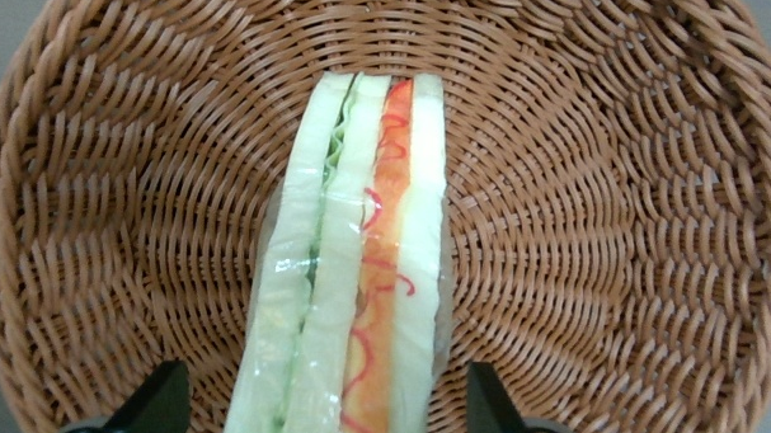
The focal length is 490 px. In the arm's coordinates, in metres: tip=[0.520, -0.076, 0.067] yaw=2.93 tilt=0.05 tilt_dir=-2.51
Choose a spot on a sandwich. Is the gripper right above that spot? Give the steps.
Sandwich: pixel (348, 310)
Where the gripper would land: (331, 372)
Error right in the image ≈ 0.006 m
Error up in the image ≈ 0.032 m
Image right, in the arm's axes = (cos(yaw), sin(yaw)) = (cos(2.93), sin(2.93)) = (-0.978, 0.210)
Image up, in the arm's axes = (-sin(yaw), cos(yaw)) = (-0.210, -0.978)
Move = error right × image right + error up × image up = 0.006 × (-0.978, 0.210) + 0.032 × (-0.210, -0.978) = (-0.013, -0.030) m
Target = tip + move = (0.520, -0.076) + (-0.013, -0.030) = (0.507, -0.106) m
Length of the move = √((-0.013)² + (-0.030)²) = 0.033 m
Lined up (within 0.02 m)? 0.033 ≥ 0.02, so no
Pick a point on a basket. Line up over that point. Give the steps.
Basket: pixel (595, 158)
Where the gripper would land: (331, 372)
Error right in the image ≈ 0.112 m
Error up in the image ≈ 0.070 m
Image right, in the arm's axes = (cos(yaw), sin(yaw)) = (cos(2.93), sin(2.93)) = (-0.978, 0.210)
Image up, in the arm's axes = (-sin(yaw), cos(yaw)) = (-0.210, -0.978)
Move = error right × image right + error up × image up = 0.112 × (-0.978, 0.210) + 0.070 × (-0.210, -0.978) = (-0.124, -0.045) m
Target = tip + move = (0.520, -0.076) + (-0.124, -0.045) = (0.396, -0.121) m
Length of the move = √((-0.124)² + (-0.045)²) = 0.132 m
Lined up before the move (within 0.02 m)? 0.132 ≥ 0.02, so no
